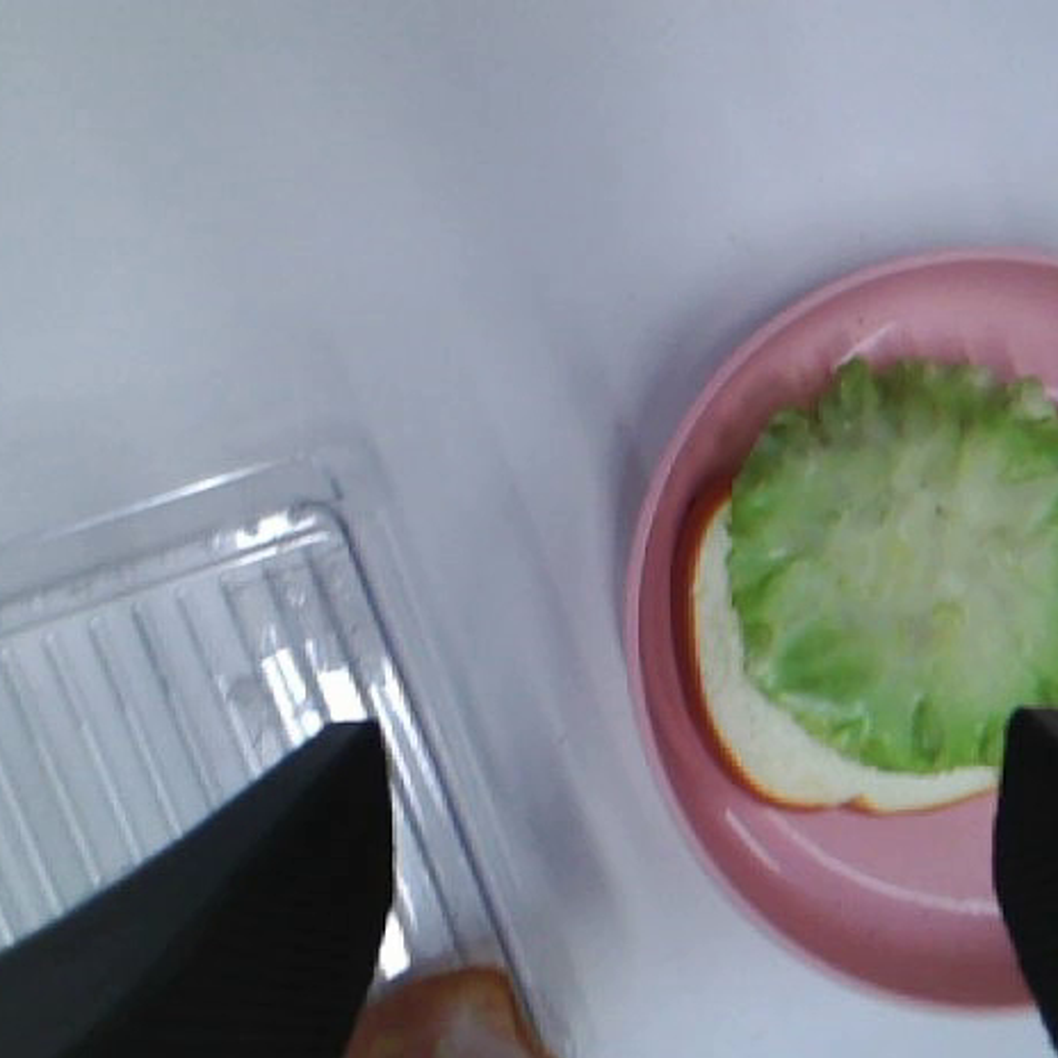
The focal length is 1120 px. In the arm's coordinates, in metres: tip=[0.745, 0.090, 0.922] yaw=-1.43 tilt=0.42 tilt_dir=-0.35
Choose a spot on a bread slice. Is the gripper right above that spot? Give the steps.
Bread slice: at (774, 753)
Where the gripper would land: (529, 615)
Error right in the image ≈ 0.063 m
Error up in the image ≈ -0.033 m
Image right, in the arm's axes = (cos(yaw), sin(yaw)) = (cos(-1.43), sin(-1.43)) = (0.140, -0.990)
Image up, in the arm's axes = (-sin(yaw), cos(yaw)) = (0.990, 0.140)
Move = error right × image right + error up × image up = 0.063 × (0.140, -0.990) + (-0.033) × (0.990, 0.140) = (-0.024, -0.067) m
Target = tip + move = (0.745, 0.090) + (-0.024, -0.067) = (0.721, 0.023) m
Distance to move = √((-0.024)² + (-0.067)²) = 0.071 m
Lined up (within 0.02 m)? 0.071 ≥ 0.02, so no
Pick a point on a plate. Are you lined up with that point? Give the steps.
Plate: at (885, 899)
Where the gripper would land: (529, 615)
Error right in the image ≈ 0.102 m
Error up in the image ≈ -0.079 m
Image right, in the arm's axes = (cos(yaw), sin(yaw)) = (cos(-1.43), sin(-1.43)) = (0.140, -0.990)
Image up, in the arm's axes = (-sin(yaw), cos(yaw)) = (0.990, 0.140)
Move = error right × image right + error up × image up = 0.102 × (0.140, -0.990) + (-0.079) × (0.990, 0.140) = (-0.064, -0.112) m
Target = tip + move = (0.745, 0.090) + (-0.064, -0.112) = (0.681, -0.022) m
Distance to move = √((-0.064)² + (-0.112)²) = 0.129 m
Lined up (within 0.02 m)? 0.129 ≥ 0.02, so no
